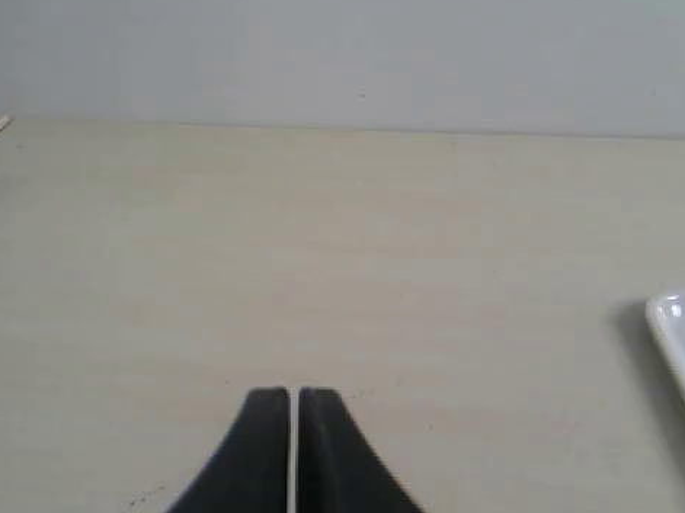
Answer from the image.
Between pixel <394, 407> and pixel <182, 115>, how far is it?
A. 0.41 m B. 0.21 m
A. 0.41 m
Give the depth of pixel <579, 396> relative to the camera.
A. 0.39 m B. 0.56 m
A. 0.39 m
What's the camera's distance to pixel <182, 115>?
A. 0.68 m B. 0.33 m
A. 0.68 m
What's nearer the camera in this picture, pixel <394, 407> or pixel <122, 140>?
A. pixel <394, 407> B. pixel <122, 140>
A. pixel <394, 407>
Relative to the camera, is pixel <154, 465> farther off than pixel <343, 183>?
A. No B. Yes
A. No
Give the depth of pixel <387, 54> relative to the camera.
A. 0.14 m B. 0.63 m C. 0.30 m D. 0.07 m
B. 0.63 m
